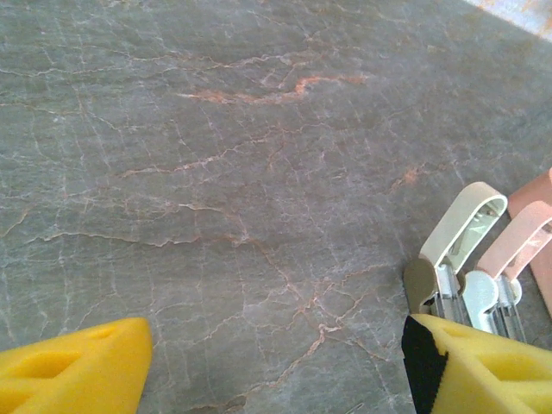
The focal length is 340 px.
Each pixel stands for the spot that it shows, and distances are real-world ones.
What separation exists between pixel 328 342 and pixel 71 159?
16.6cm

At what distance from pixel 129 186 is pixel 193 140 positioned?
50 millimetres

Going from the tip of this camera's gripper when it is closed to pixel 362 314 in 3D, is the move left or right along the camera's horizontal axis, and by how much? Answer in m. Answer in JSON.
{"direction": "right", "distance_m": 0.053}

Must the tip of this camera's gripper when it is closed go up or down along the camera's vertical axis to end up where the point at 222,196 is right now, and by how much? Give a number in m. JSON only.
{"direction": "up", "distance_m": 0.041}

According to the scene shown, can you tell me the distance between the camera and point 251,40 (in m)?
0.269

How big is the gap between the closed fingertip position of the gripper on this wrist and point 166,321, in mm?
84

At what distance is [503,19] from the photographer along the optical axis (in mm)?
534

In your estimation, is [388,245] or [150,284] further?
[388,245]

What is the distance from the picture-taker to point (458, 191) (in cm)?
29.2

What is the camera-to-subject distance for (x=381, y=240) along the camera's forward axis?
23.2cm

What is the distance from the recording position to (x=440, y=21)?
43.3 cm

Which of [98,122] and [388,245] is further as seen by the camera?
[388,245]

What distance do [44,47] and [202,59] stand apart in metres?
0.094

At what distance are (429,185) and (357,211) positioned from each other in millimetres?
86

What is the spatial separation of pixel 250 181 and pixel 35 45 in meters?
0.145

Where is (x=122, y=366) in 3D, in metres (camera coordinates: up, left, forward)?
(-0.038, 0.036, 0.080)

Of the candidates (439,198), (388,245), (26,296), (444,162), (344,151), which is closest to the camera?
(26,296)

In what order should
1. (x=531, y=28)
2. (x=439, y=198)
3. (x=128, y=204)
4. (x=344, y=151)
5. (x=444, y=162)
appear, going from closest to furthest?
(x=128, y=204), (x=344, y=151), (x=439, y=198), (x=444, y=162), (x=531, y=28)

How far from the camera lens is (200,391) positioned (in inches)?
5.95

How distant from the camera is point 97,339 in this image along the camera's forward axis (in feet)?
0.255

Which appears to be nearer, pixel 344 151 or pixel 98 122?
pixel 98 122

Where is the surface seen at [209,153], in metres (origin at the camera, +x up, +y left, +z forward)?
(0.033, 0.038, 0.207)

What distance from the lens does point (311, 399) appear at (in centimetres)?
16.8

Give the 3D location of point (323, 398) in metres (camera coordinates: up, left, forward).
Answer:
(-0.096, -0.026, 0.171)

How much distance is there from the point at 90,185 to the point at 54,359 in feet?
0.382

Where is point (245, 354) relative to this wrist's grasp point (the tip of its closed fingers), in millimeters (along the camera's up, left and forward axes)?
(-37, 14, 72)

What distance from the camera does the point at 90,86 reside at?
0.640 feet
